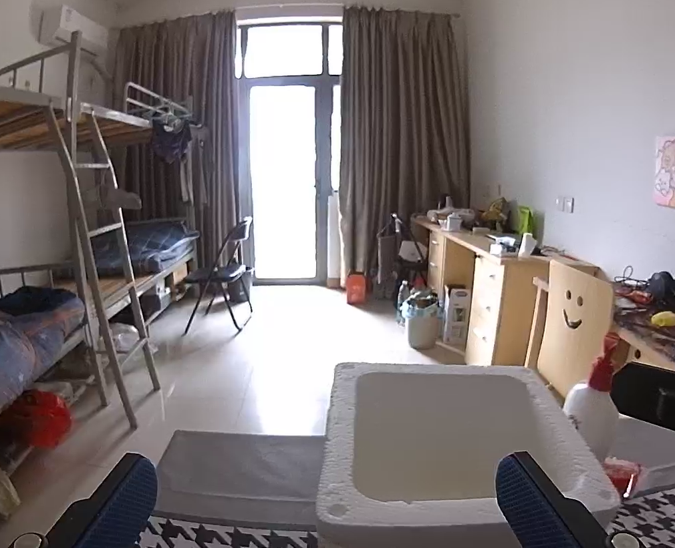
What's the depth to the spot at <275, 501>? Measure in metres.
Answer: roughly 0.37 m
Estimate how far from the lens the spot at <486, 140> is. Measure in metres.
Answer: roughly 3.23 m
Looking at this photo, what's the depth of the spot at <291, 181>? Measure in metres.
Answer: roughly 3.83 m
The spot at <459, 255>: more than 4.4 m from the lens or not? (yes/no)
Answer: no
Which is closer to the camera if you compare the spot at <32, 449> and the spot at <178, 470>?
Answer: the spot at <178, 470>
